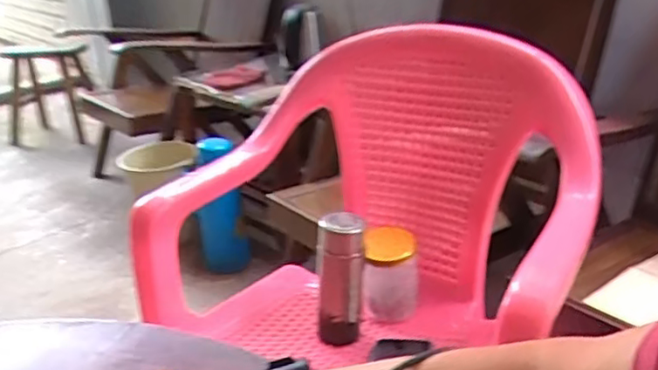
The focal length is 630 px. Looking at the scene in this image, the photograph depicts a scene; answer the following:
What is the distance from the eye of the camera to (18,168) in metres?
2.150

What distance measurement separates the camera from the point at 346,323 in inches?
33.16

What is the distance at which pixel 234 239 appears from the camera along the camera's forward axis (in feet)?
5.524

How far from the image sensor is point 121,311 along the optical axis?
1.517 metres

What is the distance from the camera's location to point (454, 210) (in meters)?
0.907

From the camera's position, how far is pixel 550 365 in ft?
1.184

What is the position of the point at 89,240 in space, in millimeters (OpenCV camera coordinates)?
(-661, 153, 1730)

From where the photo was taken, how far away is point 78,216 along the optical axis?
1.894 meters

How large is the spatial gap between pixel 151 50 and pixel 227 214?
0.576m

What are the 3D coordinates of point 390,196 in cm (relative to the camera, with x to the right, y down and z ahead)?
(9.3, 1.8, 94.7)

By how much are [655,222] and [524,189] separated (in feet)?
0.807

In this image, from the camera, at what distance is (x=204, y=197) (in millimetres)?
872

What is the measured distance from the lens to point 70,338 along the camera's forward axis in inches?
23.79

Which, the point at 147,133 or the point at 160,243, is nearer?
the point at 160,243

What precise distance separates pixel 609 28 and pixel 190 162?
1038 millimetres

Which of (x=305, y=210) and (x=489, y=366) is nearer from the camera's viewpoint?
(x=489, y=366)

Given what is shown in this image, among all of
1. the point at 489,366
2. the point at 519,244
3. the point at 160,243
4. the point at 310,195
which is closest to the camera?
the point at 489,366

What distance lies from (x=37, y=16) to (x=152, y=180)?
141.5cm

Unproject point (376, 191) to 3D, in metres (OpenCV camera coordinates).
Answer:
(0.072, 0.010, 0.955)

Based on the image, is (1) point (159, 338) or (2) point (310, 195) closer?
(1) point (159, 338)

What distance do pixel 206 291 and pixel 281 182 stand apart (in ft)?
1.327

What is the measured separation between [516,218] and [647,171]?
0.271 metres

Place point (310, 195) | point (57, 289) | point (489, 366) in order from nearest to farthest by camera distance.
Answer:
1. point (489, 366)
2. point (310, 195)
3. point (57, 289)
